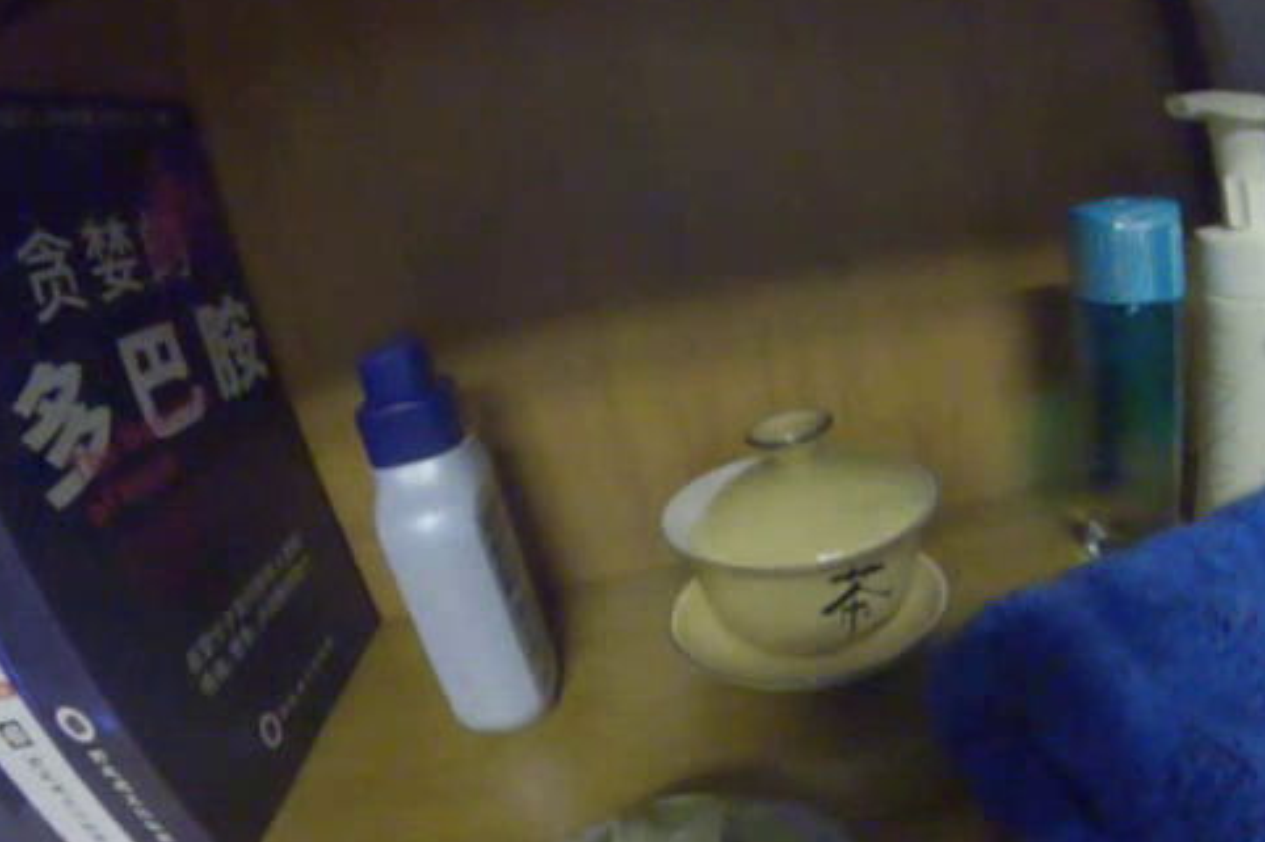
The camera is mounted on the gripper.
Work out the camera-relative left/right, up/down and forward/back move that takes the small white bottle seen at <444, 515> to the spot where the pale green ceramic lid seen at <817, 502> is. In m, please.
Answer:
right by 0.102, up by 0.004 and forward by 0.001
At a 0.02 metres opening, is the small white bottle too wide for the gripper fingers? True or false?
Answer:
true
